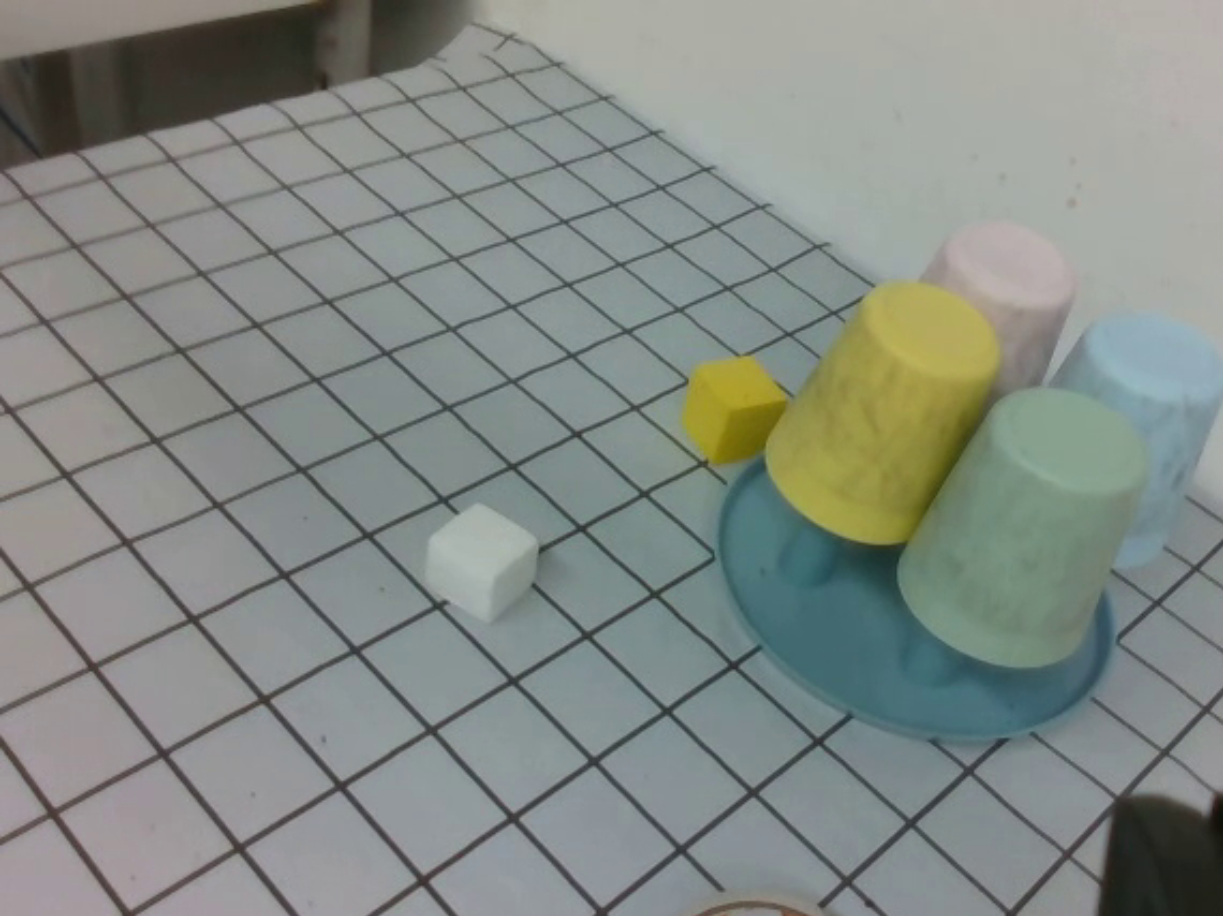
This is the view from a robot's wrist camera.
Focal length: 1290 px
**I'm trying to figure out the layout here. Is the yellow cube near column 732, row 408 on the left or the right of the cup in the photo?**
left

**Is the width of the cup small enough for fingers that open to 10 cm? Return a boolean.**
True

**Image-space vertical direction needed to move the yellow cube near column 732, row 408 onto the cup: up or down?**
down

